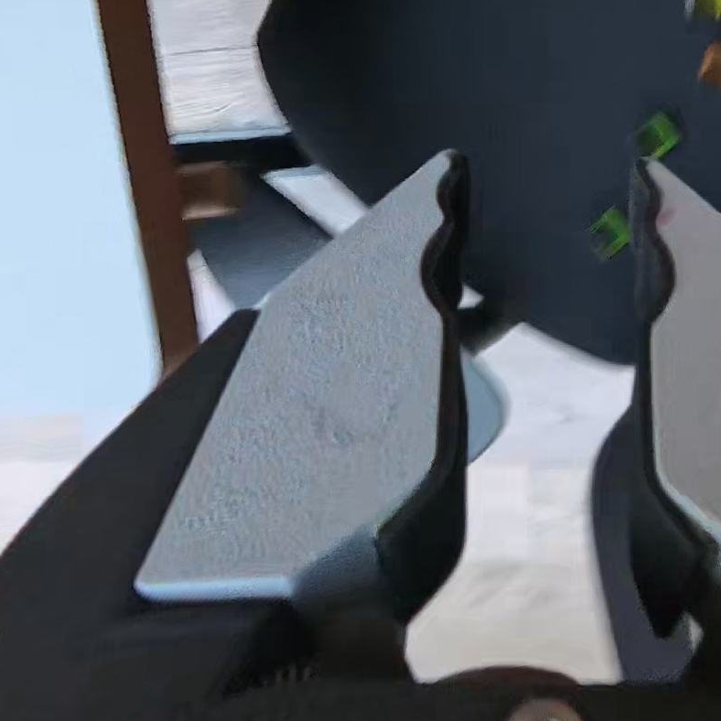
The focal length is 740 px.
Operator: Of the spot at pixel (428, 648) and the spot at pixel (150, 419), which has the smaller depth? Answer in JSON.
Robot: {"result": "spot at pixel (150, 419)"}
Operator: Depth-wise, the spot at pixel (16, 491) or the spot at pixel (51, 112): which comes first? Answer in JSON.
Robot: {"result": "spot at pixel (51, 112)"}
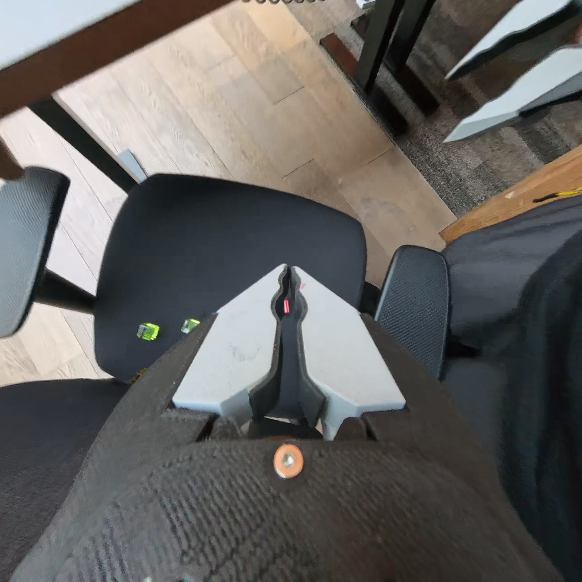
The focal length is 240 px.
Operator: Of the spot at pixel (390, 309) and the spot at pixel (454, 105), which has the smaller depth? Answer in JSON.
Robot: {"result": "spot at pixel (390, 309)"}
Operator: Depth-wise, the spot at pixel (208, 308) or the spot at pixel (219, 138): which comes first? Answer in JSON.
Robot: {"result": "spot at pixel (208, 308)"}
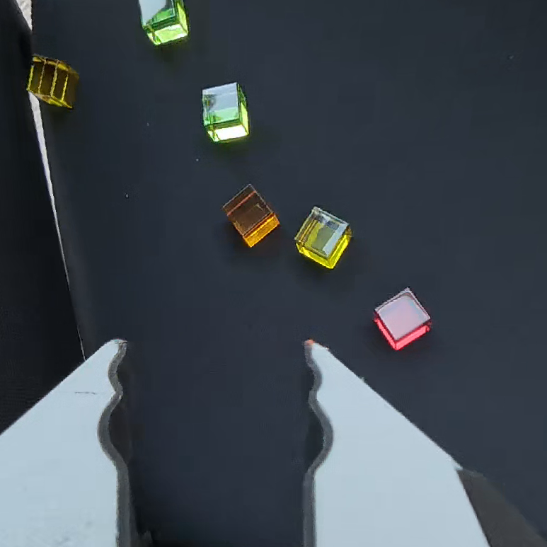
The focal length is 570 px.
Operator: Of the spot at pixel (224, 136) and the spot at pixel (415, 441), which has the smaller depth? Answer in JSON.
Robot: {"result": "spot at pixel (415, 441)"}
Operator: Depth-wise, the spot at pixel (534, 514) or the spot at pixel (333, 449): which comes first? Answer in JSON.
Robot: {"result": "spot at pixel (333, 449)"}
